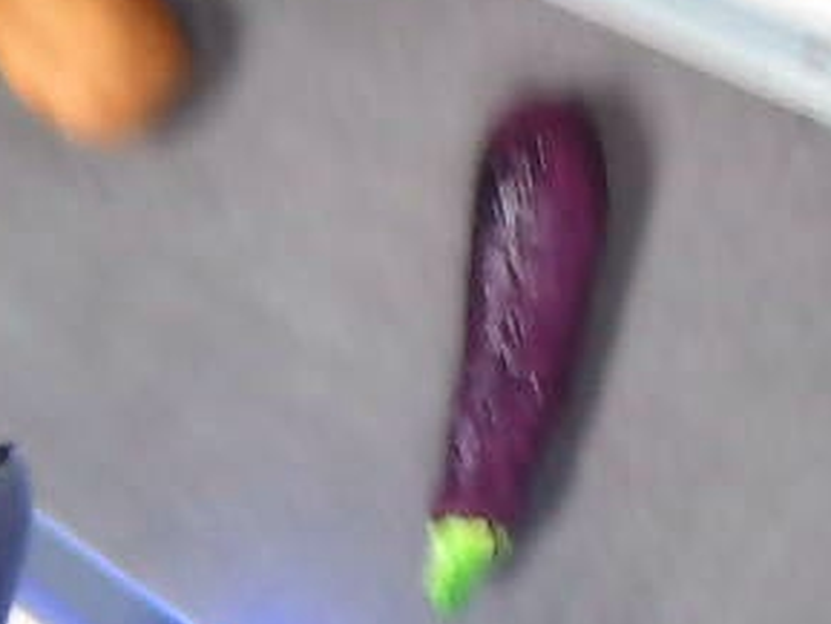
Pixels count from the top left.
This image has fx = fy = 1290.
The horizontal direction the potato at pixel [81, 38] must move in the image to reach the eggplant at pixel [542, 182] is right.
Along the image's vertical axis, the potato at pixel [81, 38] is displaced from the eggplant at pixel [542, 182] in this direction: up.
